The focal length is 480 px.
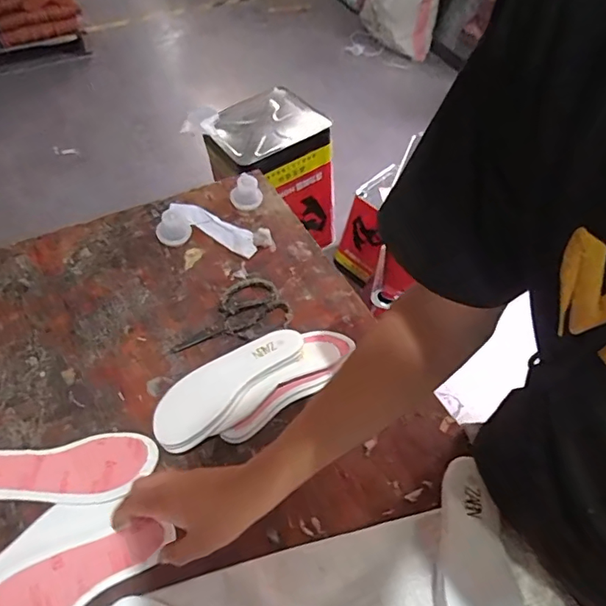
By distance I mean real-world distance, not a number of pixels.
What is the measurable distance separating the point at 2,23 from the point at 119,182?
39.78 inches

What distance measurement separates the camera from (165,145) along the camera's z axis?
220.3 cm

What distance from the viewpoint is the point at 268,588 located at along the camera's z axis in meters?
0.503

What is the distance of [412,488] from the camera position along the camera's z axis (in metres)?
0.602

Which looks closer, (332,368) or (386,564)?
(386,564)

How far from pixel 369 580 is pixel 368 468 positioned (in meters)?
0.123

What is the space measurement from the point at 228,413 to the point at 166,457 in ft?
0.301

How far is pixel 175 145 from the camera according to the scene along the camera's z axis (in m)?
2.190

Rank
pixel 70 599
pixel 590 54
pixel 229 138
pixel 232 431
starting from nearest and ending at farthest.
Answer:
pixel 590 54 → pixel 70 599 → pixel 232 431 → pixel 229 138

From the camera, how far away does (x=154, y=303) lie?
69.0 cm

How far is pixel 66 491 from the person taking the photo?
0.510 meters

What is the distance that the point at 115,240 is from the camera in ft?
2.475

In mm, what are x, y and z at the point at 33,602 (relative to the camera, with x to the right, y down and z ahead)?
(-272, 302, 447)

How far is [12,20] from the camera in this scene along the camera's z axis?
7.165 feet

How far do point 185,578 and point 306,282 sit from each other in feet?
1.448

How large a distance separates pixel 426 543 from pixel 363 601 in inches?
3.91

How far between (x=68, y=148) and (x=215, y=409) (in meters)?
1.853

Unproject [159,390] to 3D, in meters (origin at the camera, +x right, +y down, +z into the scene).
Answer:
(-0.191, 0.115, 0.616)

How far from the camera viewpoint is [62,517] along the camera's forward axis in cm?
49.6

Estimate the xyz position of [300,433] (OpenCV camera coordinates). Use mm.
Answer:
(-5, 120, 445)

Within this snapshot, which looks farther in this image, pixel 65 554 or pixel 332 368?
pixel 332 368

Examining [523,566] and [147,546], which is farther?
[523,566]

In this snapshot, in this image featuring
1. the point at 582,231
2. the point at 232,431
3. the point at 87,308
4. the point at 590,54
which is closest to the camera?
the point at 590,54
